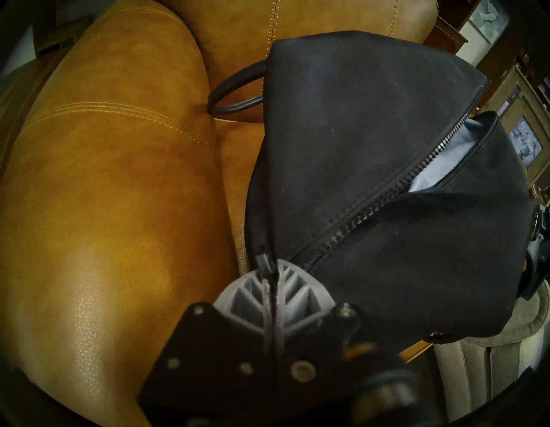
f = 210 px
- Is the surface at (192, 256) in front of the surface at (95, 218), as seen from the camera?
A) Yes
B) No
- B)
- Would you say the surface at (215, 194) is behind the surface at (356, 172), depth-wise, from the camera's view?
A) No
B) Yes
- B)
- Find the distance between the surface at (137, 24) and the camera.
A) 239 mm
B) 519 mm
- A)
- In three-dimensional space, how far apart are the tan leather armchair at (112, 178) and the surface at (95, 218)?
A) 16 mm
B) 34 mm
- B)
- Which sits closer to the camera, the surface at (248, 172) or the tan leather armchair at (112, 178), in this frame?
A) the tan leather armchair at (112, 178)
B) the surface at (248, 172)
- A)
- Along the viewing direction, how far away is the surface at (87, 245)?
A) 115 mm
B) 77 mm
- A)
